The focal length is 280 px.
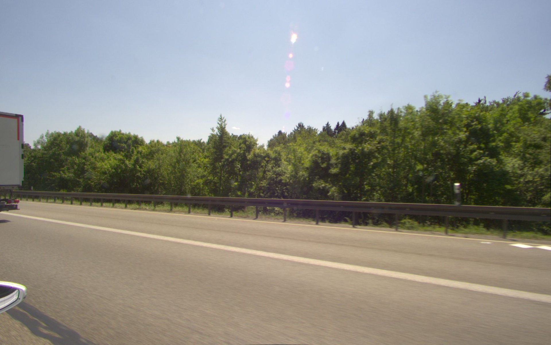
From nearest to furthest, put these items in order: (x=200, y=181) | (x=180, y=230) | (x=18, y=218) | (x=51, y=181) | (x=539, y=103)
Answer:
(x=180, y=230) < (x=18, y=218) < (x=539, y=103) < (x=200, y=181) < (x=51, y=181)

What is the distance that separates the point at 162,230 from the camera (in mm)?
8461

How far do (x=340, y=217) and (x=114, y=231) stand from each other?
11142 mm

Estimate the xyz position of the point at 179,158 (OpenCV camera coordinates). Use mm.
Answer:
(-8127, -1566, 23761)

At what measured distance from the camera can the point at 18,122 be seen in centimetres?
1043

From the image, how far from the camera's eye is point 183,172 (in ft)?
75.7

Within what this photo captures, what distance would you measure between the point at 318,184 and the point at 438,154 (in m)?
6.25

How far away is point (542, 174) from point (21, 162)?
71.6ft

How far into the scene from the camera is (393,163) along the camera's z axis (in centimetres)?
1481

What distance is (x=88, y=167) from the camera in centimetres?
2993

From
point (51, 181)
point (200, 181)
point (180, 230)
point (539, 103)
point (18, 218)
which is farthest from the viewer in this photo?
point (51, 181)

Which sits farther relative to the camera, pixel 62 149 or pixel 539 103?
pixel 62 149

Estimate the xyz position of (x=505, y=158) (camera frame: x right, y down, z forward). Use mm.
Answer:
(13050, -1064, 16002)

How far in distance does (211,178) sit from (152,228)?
1923 centimetres

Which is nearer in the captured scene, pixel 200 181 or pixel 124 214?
pixel 124 214

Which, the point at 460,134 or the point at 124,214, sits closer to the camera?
the point at 124,214

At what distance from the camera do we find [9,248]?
6.22m

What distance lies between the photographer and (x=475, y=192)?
15482 millimetres

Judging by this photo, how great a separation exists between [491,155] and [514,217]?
9.92m

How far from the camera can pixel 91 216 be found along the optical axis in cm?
1183

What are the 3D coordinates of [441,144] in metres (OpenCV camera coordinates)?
(8.62, -1.65, 14.68)

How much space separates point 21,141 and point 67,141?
2771 centimetres

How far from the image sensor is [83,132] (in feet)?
112
